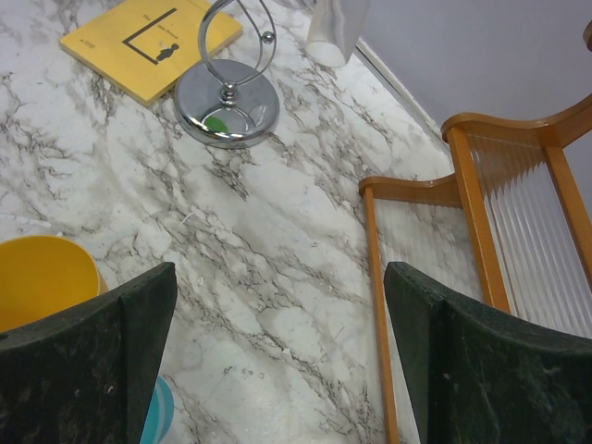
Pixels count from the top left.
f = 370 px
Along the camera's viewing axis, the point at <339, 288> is 44.6 cm out.
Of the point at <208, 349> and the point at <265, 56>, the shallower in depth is the point at <208, 349>.
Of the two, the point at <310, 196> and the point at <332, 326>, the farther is the point at <310, 196>.
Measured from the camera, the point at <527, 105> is 50.0 cm away.
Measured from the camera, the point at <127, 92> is 48.2 cm away.
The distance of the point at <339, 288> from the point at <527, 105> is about 36.5 cm.
